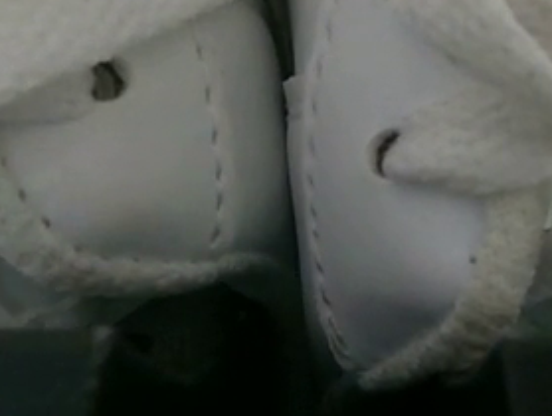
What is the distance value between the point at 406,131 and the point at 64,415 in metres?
0.047

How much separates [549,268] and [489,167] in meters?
0.017

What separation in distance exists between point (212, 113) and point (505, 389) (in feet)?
0.186

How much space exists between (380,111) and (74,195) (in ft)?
0.107

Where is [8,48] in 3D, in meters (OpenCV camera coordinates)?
(-0.026, -0.015, 0.076)

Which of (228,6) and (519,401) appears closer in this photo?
(519,401)

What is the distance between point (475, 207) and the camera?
0.239 ft

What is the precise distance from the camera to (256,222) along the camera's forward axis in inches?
3.43

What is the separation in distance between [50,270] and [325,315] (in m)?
0.028

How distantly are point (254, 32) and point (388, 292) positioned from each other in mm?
32

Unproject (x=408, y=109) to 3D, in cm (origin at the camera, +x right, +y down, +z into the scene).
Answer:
(1.3, -0.9, 7.3)

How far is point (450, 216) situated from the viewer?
0.073 meters

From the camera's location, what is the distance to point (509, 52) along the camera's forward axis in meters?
0.068

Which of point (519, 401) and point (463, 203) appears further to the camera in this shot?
point (463, 203)

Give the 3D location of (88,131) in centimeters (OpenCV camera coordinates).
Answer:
(-1.9, -0.8, 8.3)

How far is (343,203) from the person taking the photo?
7.9 cm

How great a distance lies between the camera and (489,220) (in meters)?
0.072

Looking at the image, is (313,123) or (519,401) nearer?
(519,401)

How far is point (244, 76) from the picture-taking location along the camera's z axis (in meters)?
0.085

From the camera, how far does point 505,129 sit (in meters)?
0.070

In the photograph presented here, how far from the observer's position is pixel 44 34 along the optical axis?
0.076m
